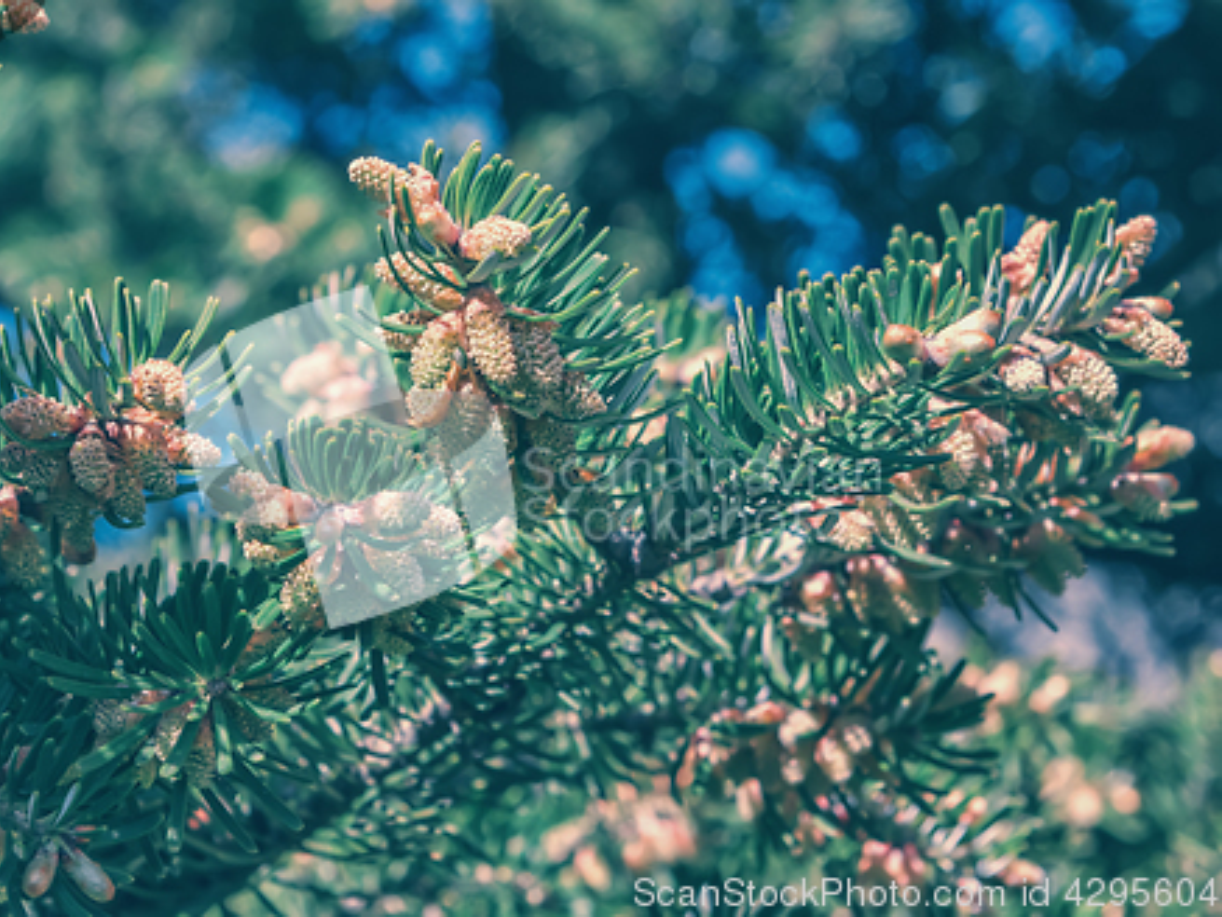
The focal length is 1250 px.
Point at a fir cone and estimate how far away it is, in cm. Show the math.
Location: (490, 339)
Edge pixels: (476, 297), (504, 387)
Size in the image = sqrt((504 - 476)^2 + (387 - 297)^2) = 94 px
Actual size ≈ 1.2 cm
Depth = focal length * actual size / size in the image = 1250 * 1.2 / 94 = 16.0 cm
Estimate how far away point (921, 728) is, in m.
0.229
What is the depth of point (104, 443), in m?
0.178
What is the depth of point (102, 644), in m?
0.181
